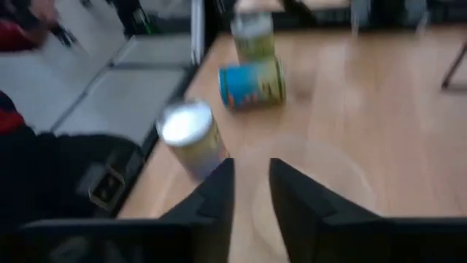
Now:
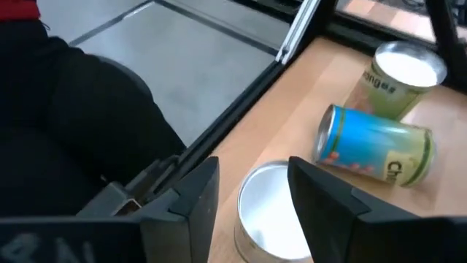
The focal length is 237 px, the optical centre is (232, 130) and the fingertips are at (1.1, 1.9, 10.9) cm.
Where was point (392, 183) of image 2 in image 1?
[274, 98]
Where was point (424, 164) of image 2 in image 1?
[279, 76]
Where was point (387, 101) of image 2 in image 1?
[251, 52]
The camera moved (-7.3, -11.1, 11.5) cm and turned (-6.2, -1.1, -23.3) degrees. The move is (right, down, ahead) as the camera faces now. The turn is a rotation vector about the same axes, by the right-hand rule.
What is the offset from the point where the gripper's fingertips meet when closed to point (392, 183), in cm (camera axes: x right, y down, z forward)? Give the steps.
Same point in image 1: (274, 98)
Lens distortion: small
With the camera's turn undone = (274, 98) rotated by (6.2, 1.1, 23.3) degrees = (294, 93)
Parallax in x = 294 - 392 = -98 px
Pixels from centre = 294 - 232 = 62 px
Depth = (focal length · move right - pixels from centre · move ahead) / parallax = (237 · (-7.3) - 62 · 11.5) / (-98) = (-1730.1 - 713) / (-98) = -2443.1 / (-98) = 24.9 cm
Right of the camera ≈ 17.0 cm
Down from the camera ≈ 5.5 cm
From the fingertips = (right, down, depth) - fingertips = (17.0, 5.5, 24.9) - (1.1, 1.9, 10.9) = (15.9, 3.6, 14.0) cm
Between the fingers? no
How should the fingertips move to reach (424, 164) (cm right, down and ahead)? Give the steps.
Same point in image 1: (279, 76)
Lens distortion: small
With the camera's turn undone = (279, 76) rotated by (6.2, 1.1, 23.3) degrees = (308, 74)
Parallax in x = 308 - 424 = -116 px
Pixels from centre = 308 - 232 = 76 px
Depth = (focal length · move right - pixels from centre · move ahead) / parallax = (237 · (-7.3) - 76 · 11.5) / (-116) = (-1730.1 - 874) / (-116) = -2604.1 / (-116) = 22.4 cm
Right of the camera ≈ 18.4 cm
Down from the camera ≈ 3.2 cm
From the fingertips = (right, down, depth) - fingertips = (18.4, 3.2, 22.4) - (1.1, 1.9, 10.9) = (17.3, 1.3, 11.5) cm
Between the fingers? no
